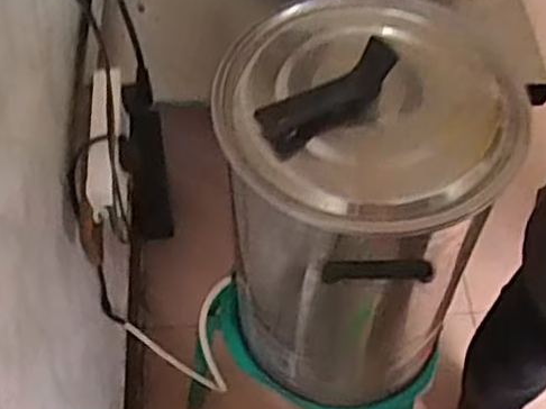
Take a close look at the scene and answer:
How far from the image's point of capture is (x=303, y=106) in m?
0.602

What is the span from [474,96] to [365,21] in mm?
116

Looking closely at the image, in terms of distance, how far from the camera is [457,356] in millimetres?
1439

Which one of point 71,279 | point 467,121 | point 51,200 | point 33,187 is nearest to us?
point 467,121

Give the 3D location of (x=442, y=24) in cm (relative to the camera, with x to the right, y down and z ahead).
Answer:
(15.0, -16.0, 68.1)

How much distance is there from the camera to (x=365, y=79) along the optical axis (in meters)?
0.600

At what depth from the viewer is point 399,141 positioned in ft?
1.926

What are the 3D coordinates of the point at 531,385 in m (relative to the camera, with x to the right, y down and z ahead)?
(0.365, 0.254, 1.126)

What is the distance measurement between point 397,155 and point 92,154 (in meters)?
0.356

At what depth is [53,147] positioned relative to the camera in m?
0.806

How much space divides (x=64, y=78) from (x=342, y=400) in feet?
1.567

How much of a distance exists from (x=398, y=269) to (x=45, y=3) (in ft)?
1.510

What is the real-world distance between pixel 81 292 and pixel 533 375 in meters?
0.622

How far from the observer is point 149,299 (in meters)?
1.494

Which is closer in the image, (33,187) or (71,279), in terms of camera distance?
(33,187)

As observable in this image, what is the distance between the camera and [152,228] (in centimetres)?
149.6

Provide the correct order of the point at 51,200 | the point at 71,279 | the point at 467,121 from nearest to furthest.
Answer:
the point at 467,121
the point at 51,200
the point at 71,279

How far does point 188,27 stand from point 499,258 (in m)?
0.809

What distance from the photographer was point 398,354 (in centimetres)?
82.7

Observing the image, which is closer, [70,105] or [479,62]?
[479,62]

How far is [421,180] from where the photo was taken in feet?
1.902

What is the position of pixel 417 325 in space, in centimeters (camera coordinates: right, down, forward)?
(14.3, 11.9, 78.6)

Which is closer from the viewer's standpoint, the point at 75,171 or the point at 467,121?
the point at 467,121
